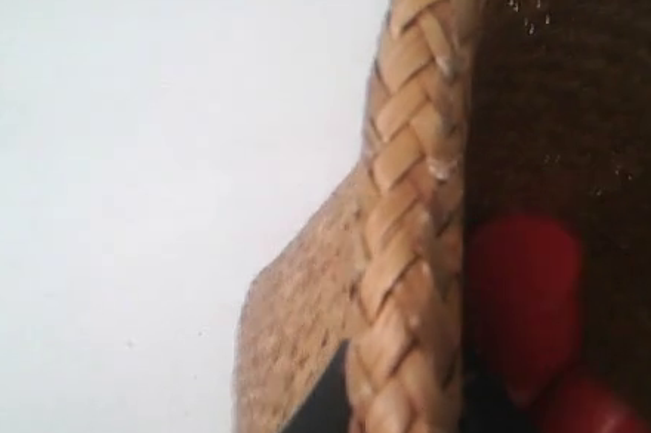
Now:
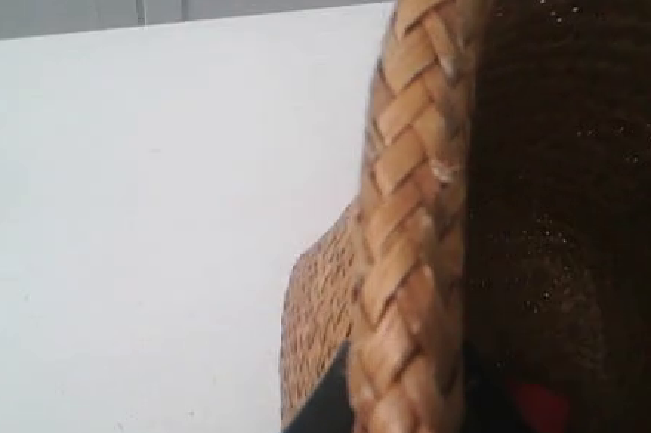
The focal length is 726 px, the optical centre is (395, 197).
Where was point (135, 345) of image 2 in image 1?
[141, 270]
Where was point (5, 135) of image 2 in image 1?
[11, 69]
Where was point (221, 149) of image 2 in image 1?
[226, 88]
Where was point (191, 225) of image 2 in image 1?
[196, 159]
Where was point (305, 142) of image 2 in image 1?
[310, 83]
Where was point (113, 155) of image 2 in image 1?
[118, 91]
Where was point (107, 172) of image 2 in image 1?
[112, 107]
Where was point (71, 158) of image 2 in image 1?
[77, 93]
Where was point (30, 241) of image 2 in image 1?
[37, 170]
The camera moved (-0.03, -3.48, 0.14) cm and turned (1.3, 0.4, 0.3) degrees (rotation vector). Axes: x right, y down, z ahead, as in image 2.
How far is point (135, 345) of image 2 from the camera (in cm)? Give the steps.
In image 1: (141, 270)
Lens distortion: small
Without the rotation = (141, 270) rotated by (-1.3, -0.4, -0.3) degrees = (135, 288)
Disparity in y = 288 − 345 = -57 px
Pixels from centre = 288 − 197 = 91 px
Depth = (focal length × move down − pixels from centre × move ahead) / disparity = (726 × (-3.48) − 91 × 0.14) / (-57) = (-2526.48 − 12.74) / (-57) = -2539.22 / (-57) = 44.5 cm
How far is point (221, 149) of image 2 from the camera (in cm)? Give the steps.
In image 1: (226, 88)
Lens distortion: small
Without the rotation = (226, 88) rotated by (-1.3, -0.4, -0.3) degrees = (221, 106)
Disparity in y = 106 − 149 = -43 px
Pixels from centre = 106 − 197 = -91 px
Depth = (focal length × move down − pixels from centre × move ahead) / disparity = (726 × (-3.48) − (-91) × 0.14) / (-43) = (-2526.48 − (-12.74)) / (-43) = -2513.74 / (-43) = 58.5 cm
